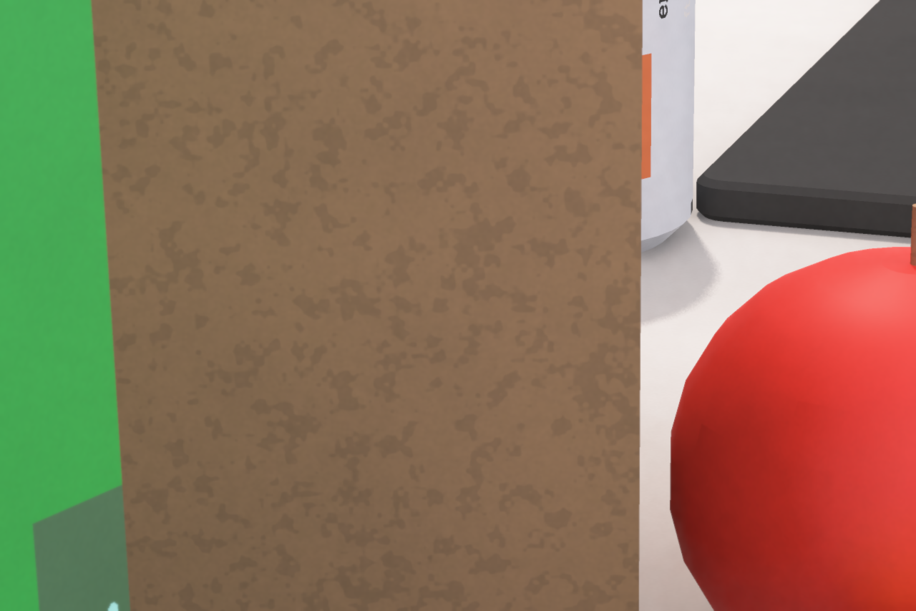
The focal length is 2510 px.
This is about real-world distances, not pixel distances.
Length of the straight line joining the spot at (33, 384) and the spot at (748, 119)? A rough figure will do.
approx. 57 cm
In this image, which is closer: the spot at (418, 456) or the spot at (700, 572)?
the spot at (418, 456)
How far off is the spot at (33, 384) from whoever took this picture? A rough figure will do.
approx. 28 cm
Are the camera and the spot at (748, 119) more than 50 cm apart?
yes
distance the spot at (476, 273) and the spot at (418, 456)
A rough figure will do.
approx. 3 cm
